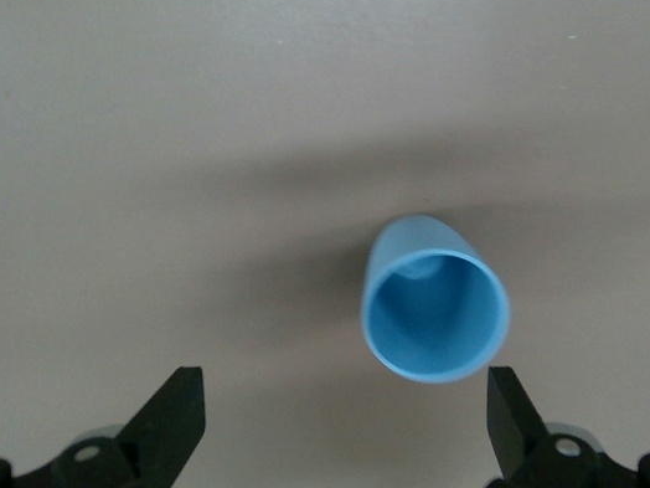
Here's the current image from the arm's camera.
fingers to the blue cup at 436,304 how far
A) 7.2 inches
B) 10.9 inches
A
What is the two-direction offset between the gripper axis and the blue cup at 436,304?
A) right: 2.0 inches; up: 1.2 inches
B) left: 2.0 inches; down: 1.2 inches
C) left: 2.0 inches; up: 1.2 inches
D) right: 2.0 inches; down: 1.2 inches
D
